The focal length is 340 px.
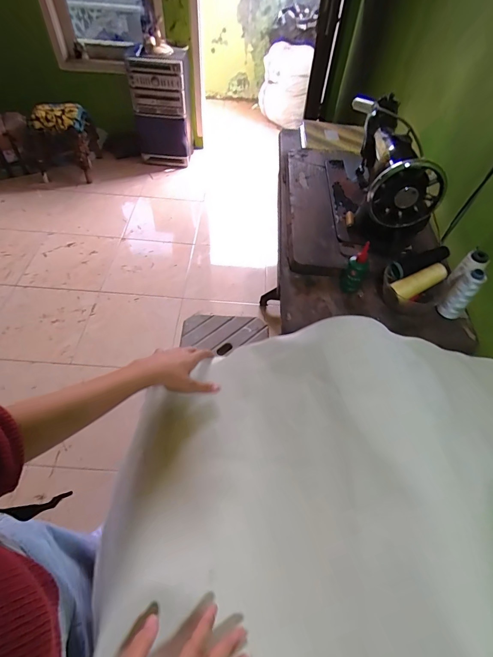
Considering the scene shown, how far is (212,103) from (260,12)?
0.601 m

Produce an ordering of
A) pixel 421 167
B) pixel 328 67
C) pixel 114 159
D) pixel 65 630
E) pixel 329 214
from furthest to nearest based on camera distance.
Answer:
1. pixel 114 159
2. pixel 328 67
3. pixel 329 214
4. pixel 421 167
5. pixel 65 630

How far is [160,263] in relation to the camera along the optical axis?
1.731m

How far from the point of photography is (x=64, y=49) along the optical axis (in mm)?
2047

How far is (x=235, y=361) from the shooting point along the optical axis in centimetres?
57.9

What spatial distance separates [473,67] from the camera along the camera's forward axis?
825 mm

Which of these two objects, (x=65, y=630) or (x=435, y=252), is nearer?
(x=65, y=630)

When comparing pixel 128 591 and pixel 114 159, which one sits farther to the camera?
pixel 114 159

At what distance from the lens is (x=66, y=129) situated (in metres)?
1.822

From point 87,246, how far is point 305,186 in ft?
4.217

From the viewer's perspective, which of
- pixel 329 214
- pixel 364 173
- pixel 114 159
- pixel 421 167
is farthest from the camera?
pixel 114 159

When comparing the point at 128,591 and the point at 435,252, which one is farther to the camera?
the point at 435,252

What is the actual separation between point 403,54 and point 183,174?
4.577 ft

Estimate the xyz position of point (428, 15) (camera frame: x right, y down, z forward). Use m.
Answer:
(0.525, -0.906, 0.992)

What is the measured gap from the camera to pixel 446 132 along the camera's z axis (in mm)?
927

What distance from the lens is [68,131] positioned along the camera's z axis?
1.840 m

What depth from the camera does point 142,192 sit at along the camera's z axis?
214.1 centimetres

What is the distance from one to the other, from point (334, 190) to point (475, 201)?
0.314 meters

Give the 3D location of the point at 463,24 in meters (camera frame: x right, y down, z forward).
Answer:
(0.529, -0.742, 0.835)

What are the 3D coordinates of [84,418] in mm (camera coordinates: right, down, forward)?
(-199, 111, 422)

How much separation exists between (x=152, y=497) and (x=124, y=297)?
4.117ft

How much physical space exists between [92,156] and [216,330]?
179.3cm

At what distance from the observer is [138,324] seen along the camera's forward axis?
1500 mm
